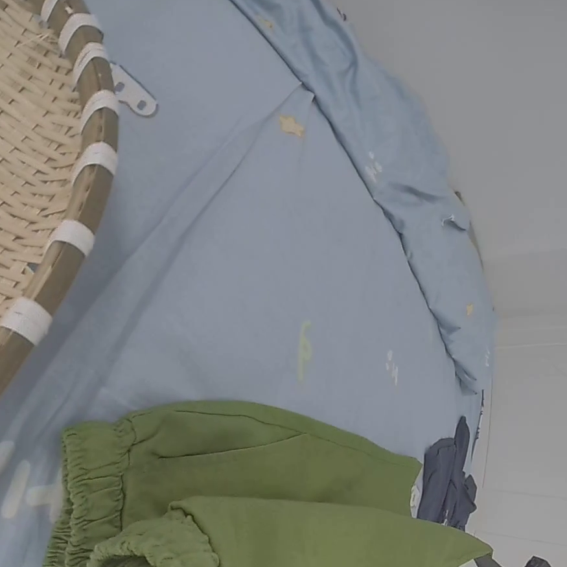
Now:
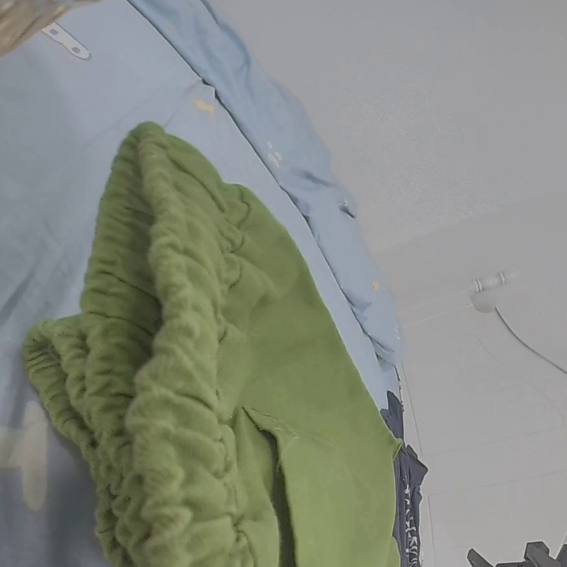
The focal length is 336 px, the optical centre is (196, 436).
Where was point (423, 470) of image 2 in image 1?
[471, 507]
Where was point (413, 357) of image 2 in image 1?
[505, 383]
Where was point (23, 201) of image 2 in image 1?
[72, 327]
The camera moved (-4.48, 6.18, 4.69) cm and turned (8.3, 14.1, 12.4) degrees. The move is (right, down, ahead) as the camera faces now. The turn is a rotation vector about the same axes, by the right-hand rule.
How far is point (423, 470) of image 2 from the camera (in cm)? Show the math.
Same point in image 1: (471, 507)
Lens distortion: too large to triangulate
Depth by eye ≈ 70.7 cm
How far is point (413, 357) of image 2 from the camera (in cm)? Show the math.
Same point in image 1: (505, 383)
Lens distortion: too large to triangulate
Depth by eye ≈ 108.4 cm
